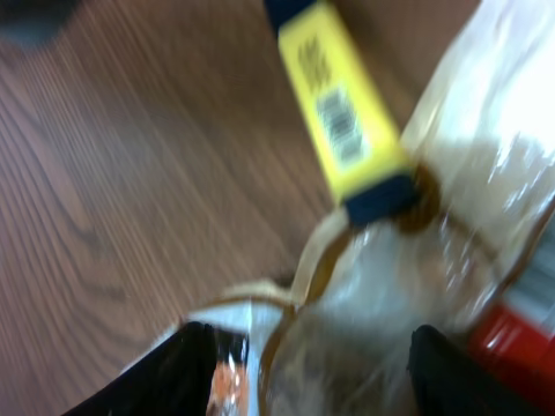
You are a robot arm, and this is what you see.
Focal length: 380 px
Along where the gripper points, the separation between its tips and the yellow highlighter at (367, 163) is 4 cm.
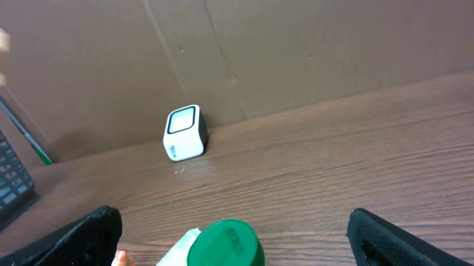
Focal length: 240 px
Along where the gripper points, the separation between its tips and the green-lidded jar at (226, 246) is 8 cm.
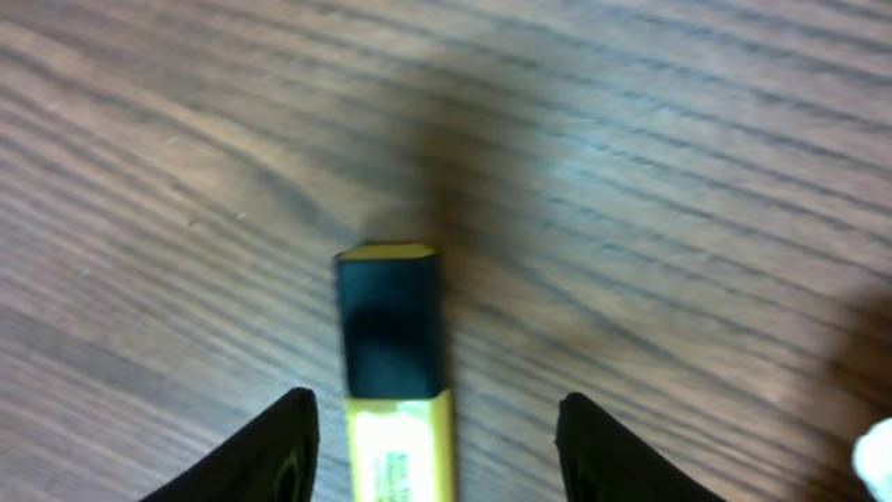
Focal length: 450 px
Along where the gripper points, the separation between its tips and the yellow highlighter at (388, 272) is 2 cm.
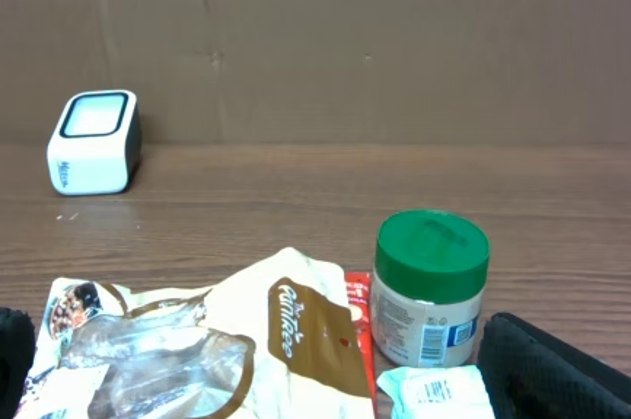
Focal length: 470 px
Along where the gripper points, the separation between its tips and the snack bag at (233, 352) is 12 cm.
